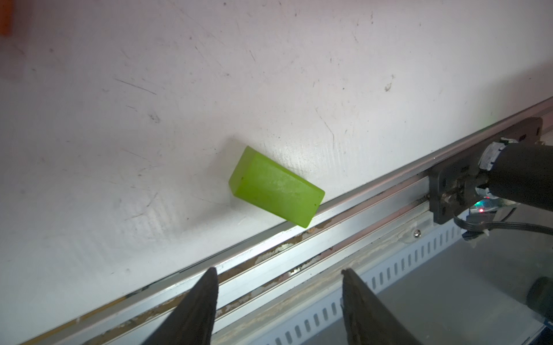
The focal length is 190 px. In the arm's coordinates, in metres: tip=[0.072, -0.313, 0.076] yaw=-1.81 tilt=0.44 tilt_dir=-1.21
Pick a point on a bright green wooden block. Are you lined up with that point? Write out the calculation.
Bright green wooden block: pixel (263, 183)
Going straight down, the gripper lands at: (247, 218)
Gap right in the picture ≈ 0.007 m
Gap up in the picture ≈ 0.034 m
Picture right, in the arm's axes = (cos(yaw), sin(yaw)) = (cos(-1.81), sin(-1.81)) = (-0.237, -0.972)
Picture up, in the arm's axes = (-sin(yaw), cos(yaw)) = (0.972, -0.237)
Move = gap right × picture right + gap up × picture up = 0.007 × (-0.237, -0.972) + 0.034 × (0.972, -0.237) = (0.031, -0.015) m
Target = tip + move = (0.072, -0.313) + (0.031, -0.015) = (0.103, -0.328) m
Distance to move = √(0.031² + (-0.015)²) = 0.034 m
Lined up (within 0.02 m)? 0.034 ≥ 0.02, so no
